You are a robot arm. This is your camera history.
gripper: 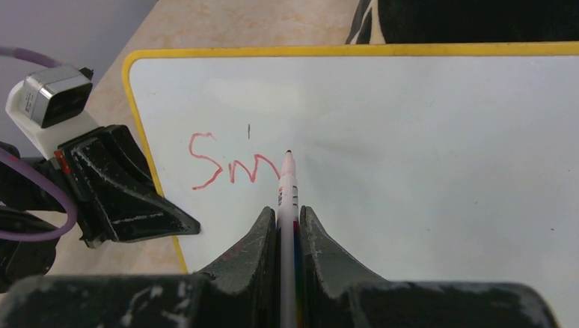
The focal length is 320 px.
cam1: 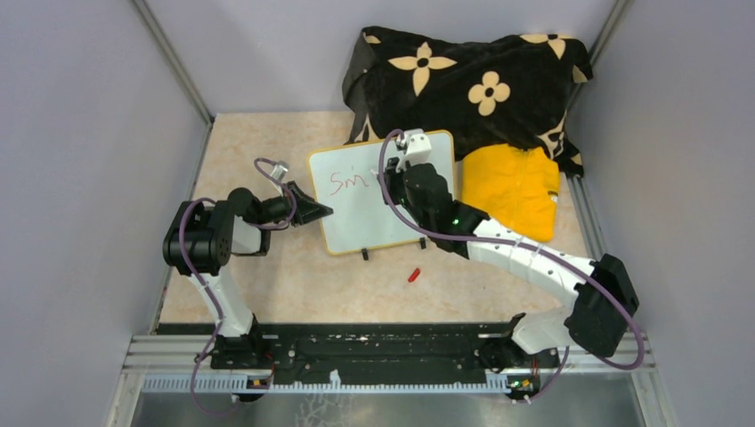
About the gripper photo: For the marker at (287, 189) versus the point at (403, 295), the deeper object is the marker at (287, 189).
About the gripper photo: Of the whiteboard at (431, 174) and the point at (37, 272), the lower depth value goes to the whiteboard at (431, 174).
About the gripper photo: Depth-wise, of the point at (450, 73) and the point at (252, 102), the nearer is the point at (450, 73).
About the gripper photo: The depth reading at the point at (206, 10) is 0.64 meters.
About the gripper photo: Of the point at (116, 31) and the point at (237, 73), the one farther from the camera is the point at (116, 31).
